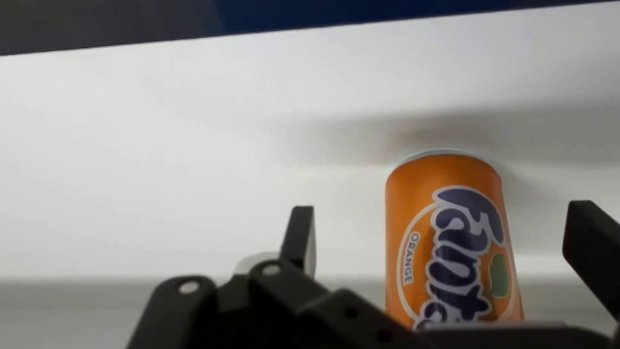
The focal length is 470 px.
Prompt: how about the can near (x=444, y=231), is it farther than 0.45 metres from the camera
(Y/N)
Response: N

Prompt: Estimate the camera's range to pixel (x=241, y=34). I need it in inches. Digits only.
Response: 6.7

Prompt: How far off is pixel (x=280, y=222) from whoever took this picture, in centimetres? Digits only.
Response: 28.7

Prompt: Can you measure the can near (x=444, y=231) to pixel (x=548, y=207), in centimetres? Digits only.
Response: 9.2

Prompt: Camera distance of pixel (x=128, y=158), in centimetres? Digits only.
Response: 24.5

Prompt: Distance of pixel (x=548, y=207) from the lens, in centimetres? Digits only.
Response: 24.1

